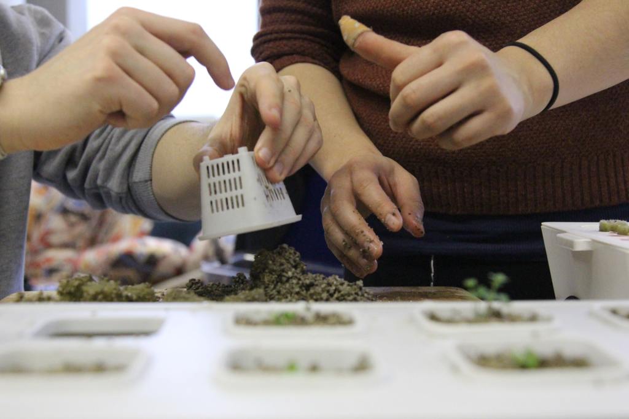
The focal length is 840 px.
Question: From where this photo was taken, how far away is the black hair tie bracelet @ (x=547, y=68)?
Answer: 24.6 inches

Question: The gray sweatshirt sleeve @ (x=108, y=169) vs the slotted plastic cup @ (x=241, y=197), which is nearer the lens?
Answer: the slotted plastic cup

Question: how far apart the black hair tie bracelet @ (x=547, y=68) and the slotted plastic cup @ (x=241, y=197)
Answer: 9.7 inches

